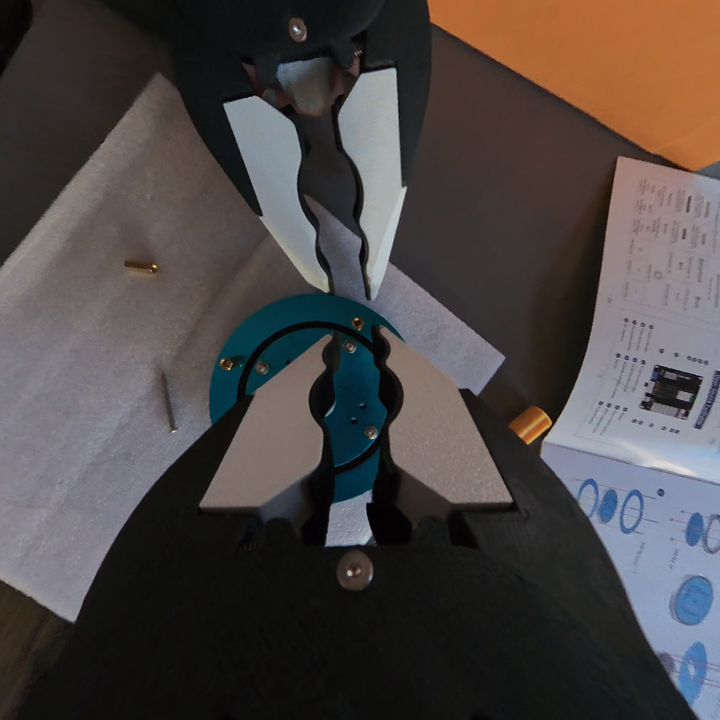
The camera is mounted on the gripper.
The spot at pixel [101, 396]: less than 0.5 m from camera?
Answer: Yes.
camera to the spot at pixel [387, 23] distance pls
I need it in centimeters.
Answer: 10.7 cm.
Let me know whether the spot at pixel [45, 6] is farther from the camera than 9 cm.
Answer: Yes.
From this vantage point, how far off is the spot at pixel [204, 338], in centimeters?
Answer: 19.1 cm.
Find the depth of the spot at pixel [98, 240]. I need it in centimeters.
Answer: 18.3 cm.
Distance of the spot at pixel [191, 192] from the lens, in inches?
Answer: 7.3 in.
